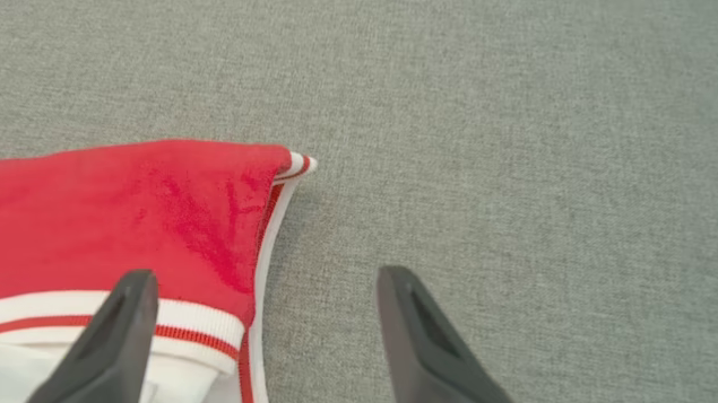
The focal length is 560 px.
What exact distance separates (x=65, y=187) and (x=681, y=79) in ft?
0.84

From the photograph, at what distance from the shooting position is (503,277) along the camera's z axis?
200mm

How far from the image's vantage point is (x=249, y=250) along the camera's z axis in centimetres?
16.3

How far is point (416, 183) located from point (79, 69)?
6.15 inches

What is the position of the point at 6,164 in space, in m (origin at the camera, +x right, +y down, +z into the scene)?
(-0.125, -0.014, 0.182)

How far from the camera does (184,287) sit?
0.15m

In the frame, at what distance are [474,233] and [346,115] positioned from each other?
70 millimetres

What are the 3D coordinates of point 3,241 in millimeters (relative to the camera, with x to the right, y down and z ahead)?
(-111, 12, 159)

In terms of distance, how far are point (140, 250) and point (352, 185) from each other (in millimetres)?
86

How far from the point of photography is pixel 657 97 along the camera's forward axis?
26.2 cm

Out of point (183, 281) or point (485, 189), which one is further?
point (485, 189)

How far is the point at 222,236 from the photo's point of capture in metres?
0.16

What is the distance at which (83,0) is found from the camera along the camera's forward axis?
0.884 ft

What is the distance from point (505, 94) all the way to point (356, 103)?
63mm

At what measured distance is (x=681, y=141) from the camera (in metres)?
0.25

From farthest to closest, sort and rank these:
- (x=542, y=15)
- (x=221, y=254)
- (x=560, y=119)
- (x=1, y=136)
(x=542, y=15), (x=560, y=119), (x=1, y=136), (x=221, y=254)

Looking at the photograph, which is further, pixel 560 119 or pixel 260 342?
pixel 560 119

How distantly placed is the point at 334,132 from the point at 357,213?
1.57 inches

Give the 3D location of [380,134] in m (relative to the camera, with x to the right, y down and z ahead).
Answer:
(0.008, -0.026, 0.230)

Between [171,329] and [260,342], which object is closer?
[171,329]

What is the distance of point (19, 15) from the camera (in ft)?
0.85

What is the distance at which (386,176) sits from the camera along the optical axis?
219mm

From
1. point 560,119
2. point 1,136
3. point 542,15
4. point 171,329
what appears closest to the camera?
point 171,329
